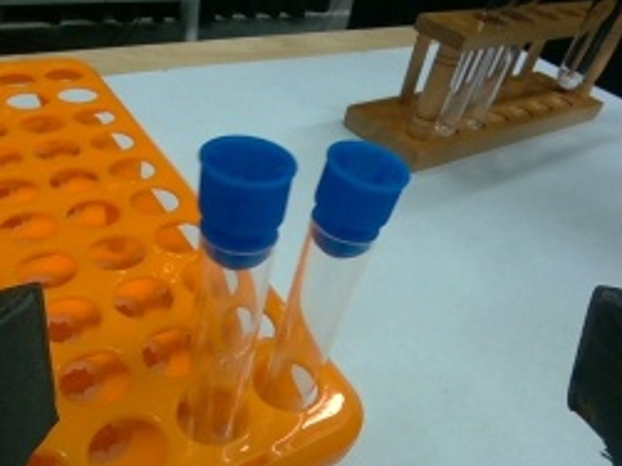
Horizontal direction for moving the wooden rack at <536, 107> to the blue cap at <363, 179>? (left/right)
left
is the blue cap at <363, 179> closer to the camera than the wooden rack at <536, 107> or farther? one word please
closer
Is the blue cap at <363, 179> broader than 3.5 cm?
no
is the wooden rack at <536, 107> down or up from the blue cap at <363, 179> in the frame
up
